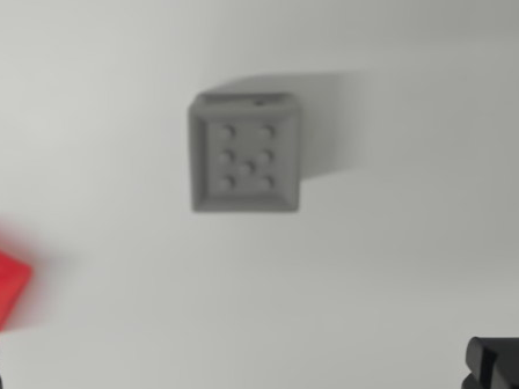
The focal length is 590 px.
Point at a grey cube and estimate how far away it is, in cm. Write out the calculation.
Location: (243, 136)
Edge pixels: (190, 152), (298, 152)
Size in pixels = 298 - 190 = 108 px
Physical size ~ 5.3 cm
Distance = focal length * physical size / size in pixels = 590 * 5.3 / 108 = 29.0 cm
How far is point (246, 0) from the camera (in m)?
0.317
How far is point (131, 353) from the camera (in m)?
0.381
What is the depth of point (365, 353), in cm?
37.9
